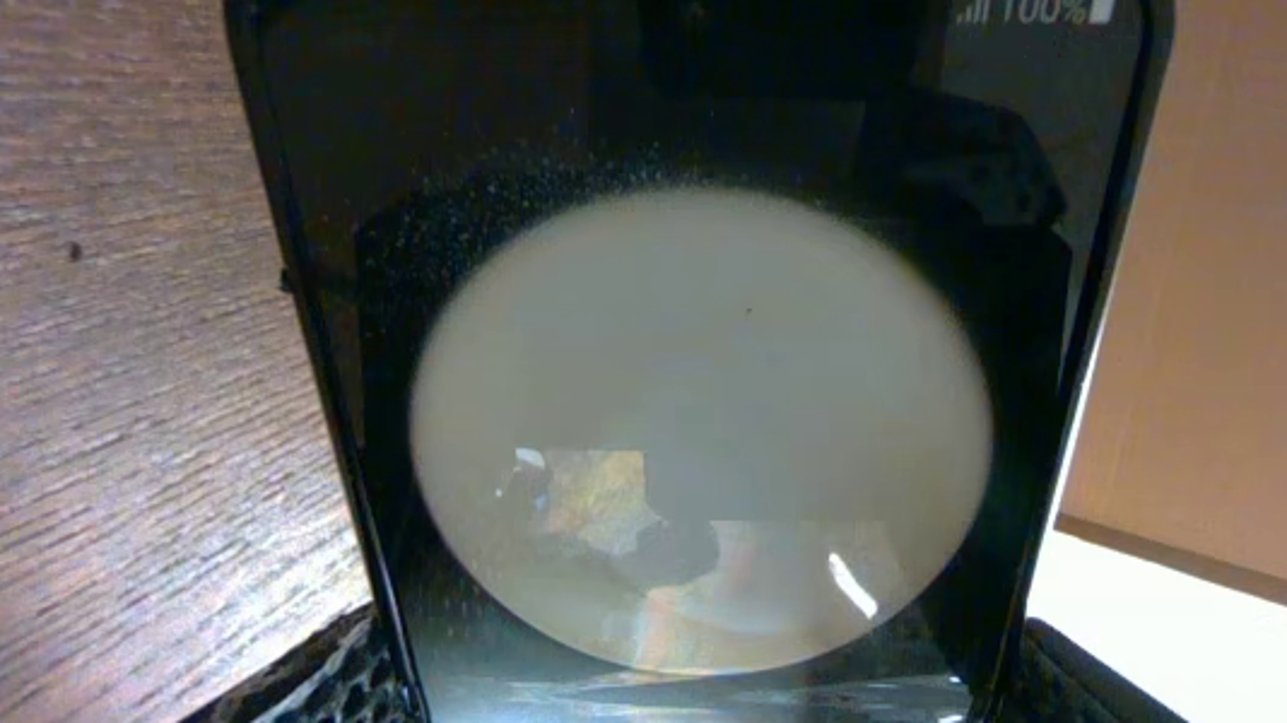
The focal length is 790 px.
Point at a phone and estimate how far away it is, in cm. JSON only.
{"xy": [700, 186], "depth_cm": 6.7}
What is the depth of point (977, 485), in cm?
7.9
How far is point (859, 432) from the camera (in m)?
0.078
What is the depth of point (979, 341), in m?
0.073
